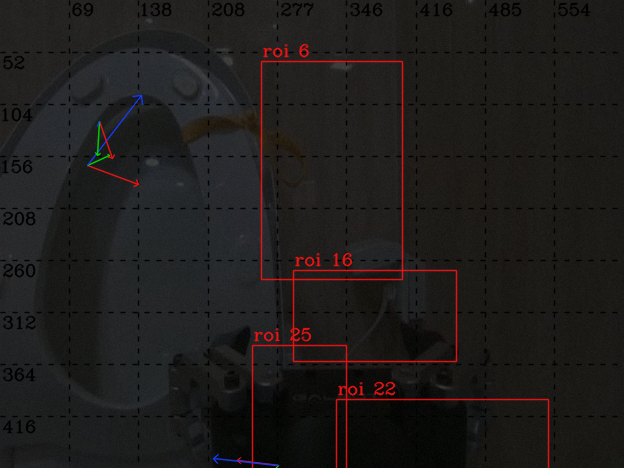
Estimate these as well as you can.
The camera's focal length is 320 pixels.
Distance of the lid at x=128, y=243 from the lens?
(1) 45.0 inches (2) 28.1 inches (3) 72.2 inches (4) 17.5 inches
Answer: 4
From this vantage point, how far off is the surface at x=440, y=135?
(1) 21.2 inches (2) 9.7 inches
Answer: 1
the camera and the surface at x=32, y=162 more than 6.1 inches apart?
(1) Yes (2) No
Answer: 1
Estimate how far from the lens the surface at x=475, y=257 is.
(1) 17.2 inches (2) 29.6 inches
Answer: 1
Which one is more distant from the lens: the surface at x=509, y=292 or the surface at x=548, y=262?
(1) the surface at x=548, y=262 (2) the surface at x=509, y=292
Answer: 2
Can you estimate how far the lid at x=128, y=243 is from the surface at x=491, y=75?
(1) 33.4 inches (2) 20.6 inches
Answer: 2
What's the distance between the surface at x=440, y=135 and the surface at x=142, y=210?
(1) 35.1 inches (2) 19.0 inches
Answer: 2
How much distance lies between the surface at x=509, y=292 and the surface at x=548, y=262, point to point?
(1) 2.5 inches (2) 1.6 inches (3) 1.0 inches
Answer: 1
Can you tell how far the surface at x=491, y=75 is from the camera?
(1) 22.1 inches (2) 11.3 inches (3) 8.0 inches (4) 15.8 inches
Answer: 4
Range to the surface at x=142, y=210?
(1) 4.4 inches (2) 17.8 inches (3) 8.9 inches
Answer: 2
